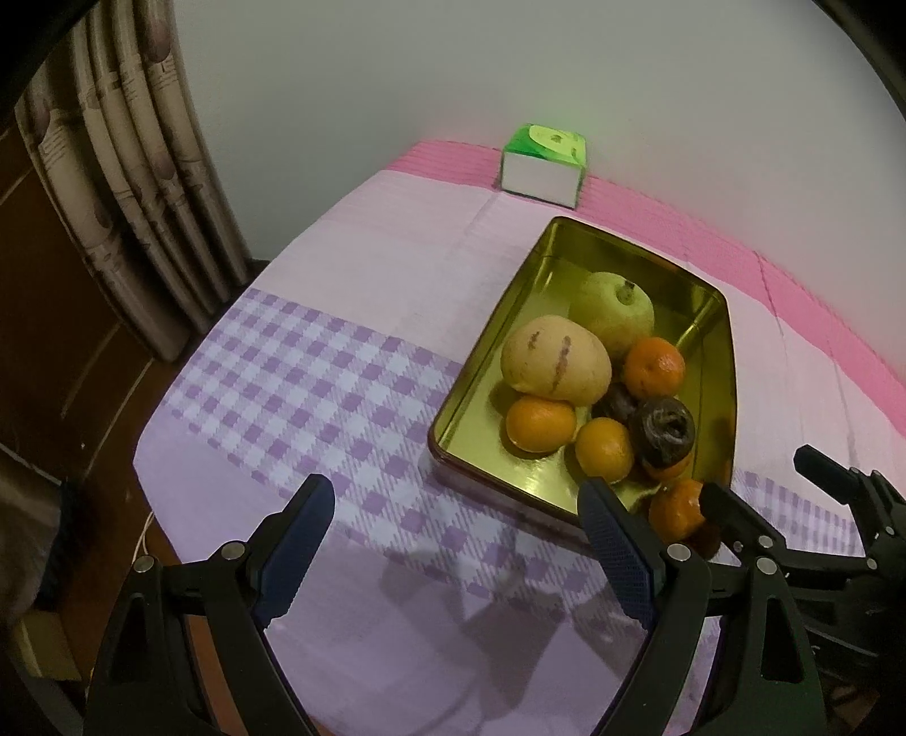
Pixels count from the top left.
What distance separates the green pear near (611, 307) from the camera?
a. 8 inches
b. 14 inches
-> a
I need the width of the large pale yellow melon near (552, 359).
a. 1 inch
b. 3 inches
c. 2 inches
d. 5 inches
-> c
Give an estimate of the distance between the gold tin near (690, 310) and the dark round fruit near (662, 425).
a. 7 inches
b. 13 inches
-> a
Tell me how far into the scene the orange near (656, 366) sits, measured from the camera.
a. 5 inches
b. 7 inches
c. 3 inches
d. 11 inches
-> b
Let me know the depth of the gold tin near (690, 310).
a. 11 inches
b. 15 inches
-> a
